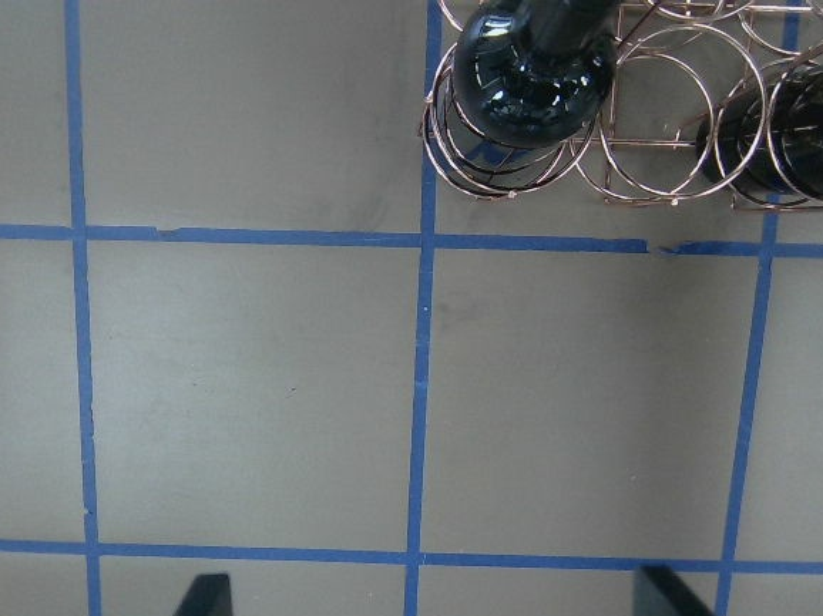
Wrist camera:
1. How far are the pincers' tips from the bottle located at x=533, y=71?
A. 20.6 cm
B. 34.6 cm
A
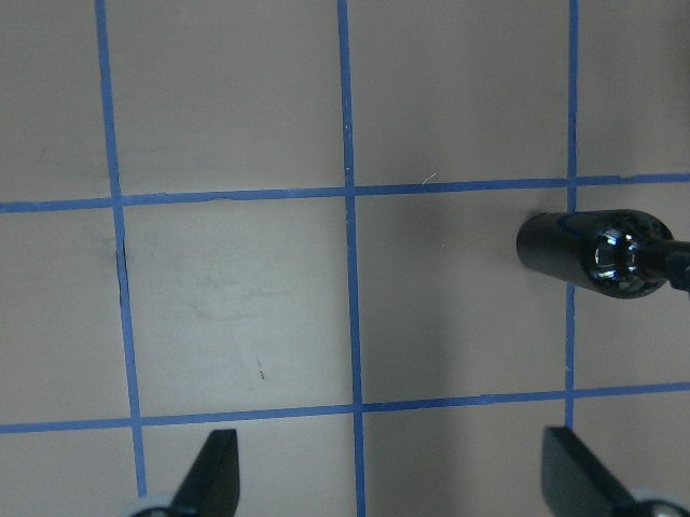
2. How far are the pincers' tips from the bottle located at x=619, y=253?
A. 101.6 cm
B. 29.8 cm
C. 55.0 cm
B
